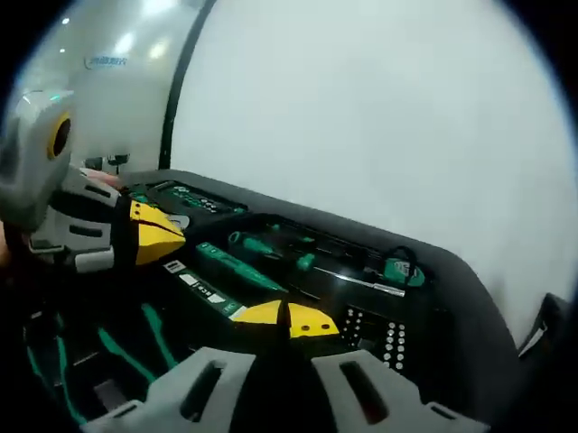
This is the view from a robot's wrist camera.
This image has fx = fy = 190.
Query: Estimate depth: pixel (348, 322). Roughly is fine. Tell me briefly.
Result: It's 12 cm away.
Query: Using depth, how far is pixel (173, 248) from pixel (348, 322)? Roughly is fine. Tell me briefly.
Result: About 15 cm.
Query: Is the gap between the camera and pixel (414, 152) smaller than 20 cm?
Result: no
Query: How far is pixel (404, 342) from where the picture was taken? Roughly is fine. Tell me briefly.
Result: It's about 10 cm away.
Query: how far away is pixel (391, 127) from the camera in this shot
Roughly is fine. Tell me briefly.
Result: 38 cm or so.
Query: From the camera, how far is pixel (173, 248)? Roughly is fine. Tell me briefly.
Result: 13 cm, roughly.
